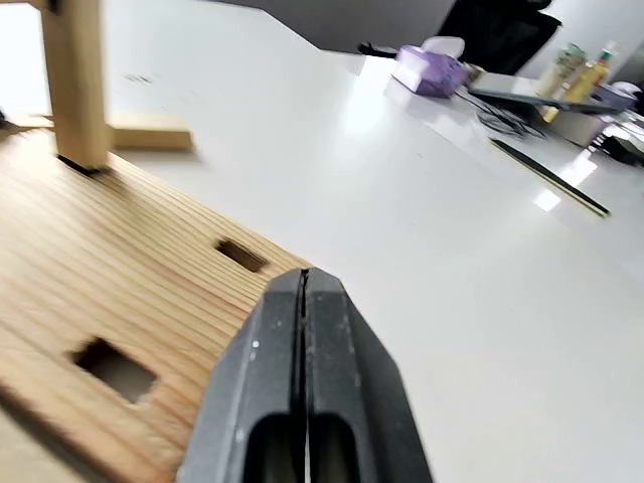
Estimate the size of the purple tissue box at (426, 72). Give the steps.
Physical size ≈ 14.2 cm
Edge pixels: (396, 64), (462, 83)
Size in the image = √((462 - 396)² + (83 - 64)²) = 69 px
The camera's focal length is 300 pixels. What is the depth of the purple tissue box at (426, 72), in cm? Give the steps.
Distance from the camera = focal length · physical size / size in the image = 300 · 14.2 / 69 = 61.7 cm
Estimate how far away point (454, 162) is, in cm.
42.9
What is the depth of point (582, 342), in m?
0.251
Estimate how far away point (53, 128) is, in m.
0.185
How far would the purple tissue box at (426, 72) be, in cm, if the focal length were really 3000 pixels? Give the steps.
Distance from the camera = focal length · physical size / size in the image = 3000 · 14.2 / 69 = 617.4 cm
